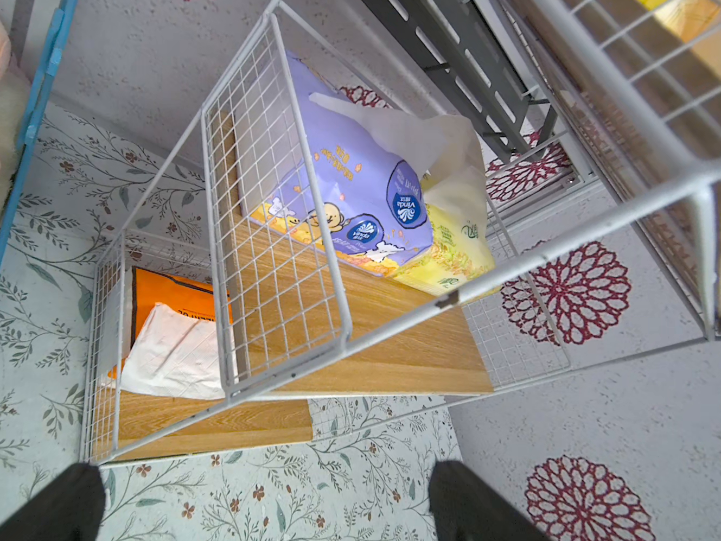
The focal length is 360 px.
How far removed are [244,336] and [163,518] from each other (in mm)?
272

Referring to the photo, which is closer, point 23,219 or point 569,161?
point 23,219

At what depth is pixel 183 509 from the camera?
13.10 inches

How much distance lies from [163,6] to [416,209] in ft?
1.23

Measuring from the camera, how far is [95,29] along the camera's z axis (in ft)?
1.23

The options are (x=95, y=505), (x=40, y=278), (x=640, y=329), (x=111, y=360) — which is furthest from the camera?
(x=640, y=329)

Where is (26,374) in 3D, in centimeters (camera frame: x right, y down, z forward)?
(-29.6, 8.7, 26.6)

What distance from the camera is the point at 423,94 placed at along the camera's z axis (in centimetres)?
59.4

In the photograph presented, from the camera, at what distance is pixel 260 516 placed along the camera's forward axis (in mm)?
399

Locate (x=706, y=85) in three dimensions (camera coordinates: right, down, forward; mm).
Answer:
(67, -35, 92)

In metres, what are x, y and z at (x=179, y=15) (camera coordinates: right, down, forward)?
(-0.212, -0.283, 0.395)

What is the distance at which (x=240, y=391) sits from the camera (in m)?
0.16

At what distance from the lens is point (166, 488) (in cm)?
32.7

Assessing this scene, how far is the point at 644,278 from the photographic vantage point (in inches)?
30.69

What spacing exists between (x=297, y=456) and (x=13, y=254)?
0.40 m

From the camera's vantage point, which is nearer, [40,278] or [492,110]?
[40,278]

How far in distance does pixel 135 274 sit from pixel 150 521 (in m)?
0.22

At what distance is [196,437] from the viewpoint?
0.36 meters

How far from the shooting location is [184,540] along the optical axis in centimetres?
32.3

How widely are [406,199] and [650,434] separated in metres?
0.70

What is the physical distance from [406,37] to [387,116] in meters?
0.20

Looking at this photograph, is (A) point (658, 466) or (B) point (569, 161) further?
(B) point (569, 161)

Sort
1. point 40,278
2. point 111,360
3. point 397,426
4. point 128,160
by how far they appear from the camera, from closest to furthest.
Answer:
point 111,360 → point 40,278 → point 128,160 → point 397,426
